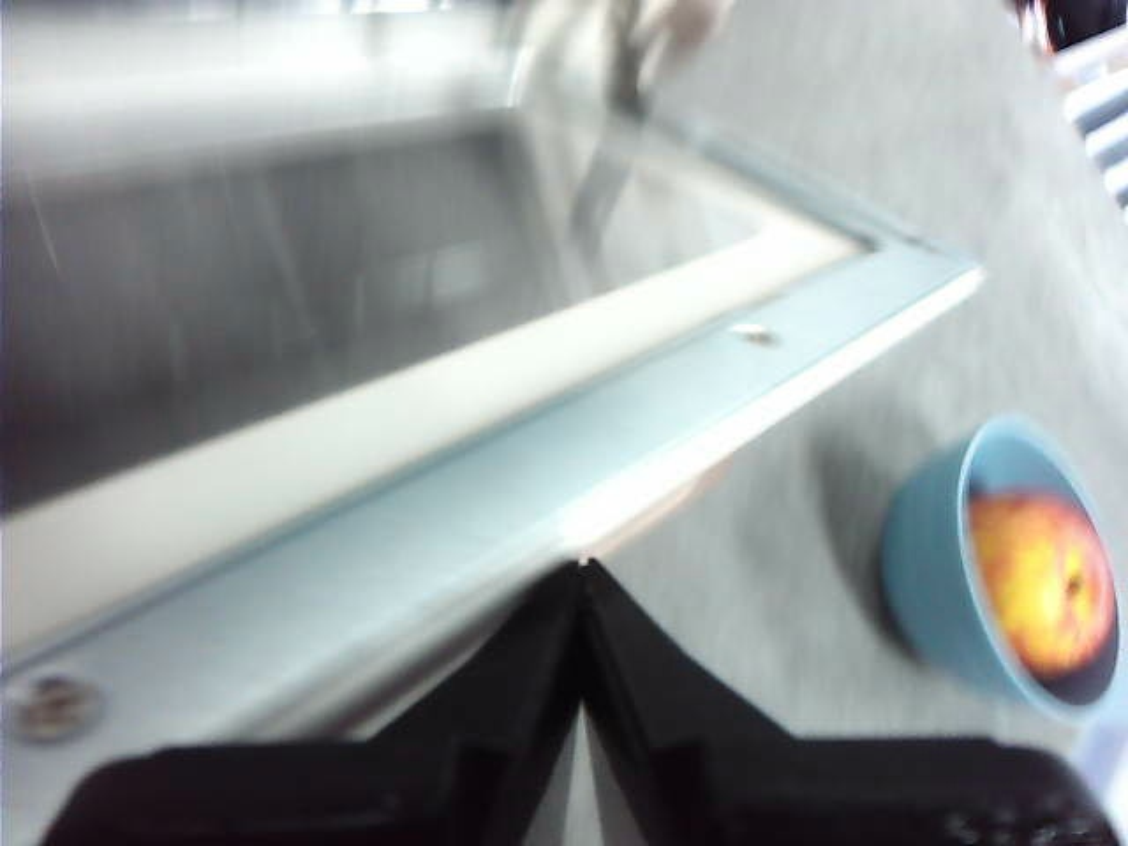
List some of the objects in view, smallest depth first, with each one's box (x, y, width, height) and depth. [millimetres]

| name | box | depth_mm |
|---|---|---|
| blue cup | [881, 416, 243, 305] | 310 |
| red yellow apple | [969, 492, 147, 188] | 322 |

